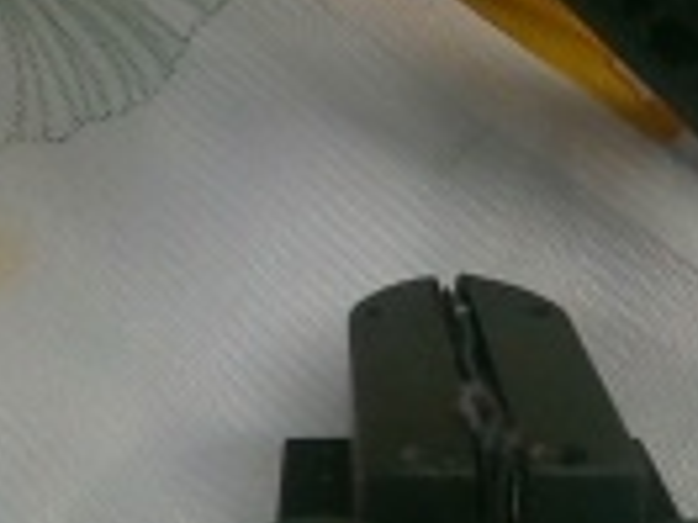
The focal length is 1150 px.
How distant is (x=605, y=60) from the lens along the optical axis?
0.402ft

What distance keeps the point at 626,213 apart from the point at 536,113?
0.015m

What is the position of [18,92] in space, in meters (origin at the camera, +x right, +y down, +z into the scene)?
(-0.039, -0.020, 0.136)

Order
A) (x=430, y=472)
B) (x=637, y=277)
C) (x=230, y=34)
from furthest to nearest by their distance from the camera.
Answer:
(x=230, y=34) → (x=637, y=277) → (x=430, y=472)

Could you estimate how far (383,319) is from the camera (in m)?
0.093

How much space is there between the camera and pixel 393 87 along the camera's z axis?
12.7 centimetres

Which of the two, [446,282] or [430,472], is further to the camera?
[446,282]

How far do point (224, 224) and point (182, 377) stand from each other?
0.017 m

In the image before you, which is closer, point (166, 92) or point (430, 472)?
point (430, 472)

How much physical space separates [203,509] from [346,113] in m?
0.045

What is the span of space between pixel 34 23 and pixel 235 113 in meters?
0.029

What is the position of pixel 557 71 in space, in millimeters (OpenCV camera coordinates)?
(22, -20, 124)

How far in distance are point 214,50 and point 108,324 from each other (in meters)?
0.034

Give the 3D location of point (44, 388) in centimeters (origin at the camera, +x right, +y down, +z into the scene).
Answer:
(-3.3, 1.4, 12.3)

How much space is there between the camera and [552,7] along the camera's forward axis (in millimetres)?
126

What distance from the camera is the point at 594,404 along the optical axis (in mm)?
76

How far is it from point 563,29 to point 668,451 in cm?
4.7

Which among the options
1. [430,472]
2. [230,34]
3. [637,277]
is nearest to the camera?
[430,472]

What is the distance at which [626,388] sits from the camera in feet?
0.358

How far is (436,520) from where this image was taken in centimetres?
7.0

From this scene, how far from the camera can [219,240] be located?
0.409 feet

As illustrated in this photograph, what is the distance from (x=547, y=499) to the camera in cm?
6.8
